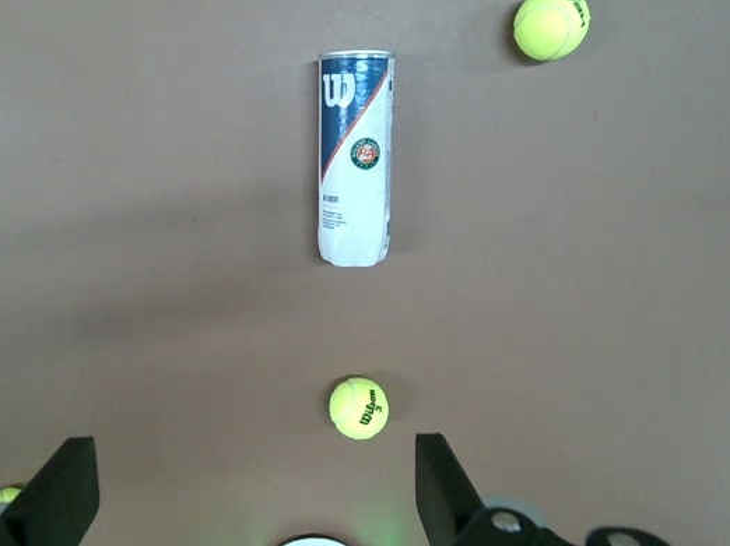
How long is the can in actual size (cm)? 20.8 cm.
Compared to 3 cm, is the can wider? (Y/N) Y.
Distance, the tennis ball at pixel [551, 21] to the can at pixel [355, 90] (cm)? 19.6 cm.
